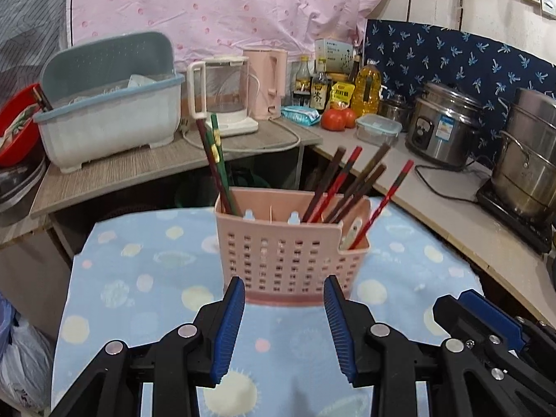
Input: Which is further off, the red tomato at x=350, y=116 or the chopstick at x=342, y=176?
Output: the red tomato
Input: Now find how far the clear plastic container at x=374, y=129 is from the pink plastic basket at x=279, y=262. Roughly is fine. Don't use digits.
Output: sixty-five centimetres
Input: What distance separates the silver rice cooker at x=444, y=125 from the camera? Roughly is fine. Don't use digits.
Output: sixty-five centimetres
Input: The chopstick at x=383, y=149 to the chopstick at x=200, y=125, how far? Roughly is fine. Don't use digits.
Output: twenty centimetres
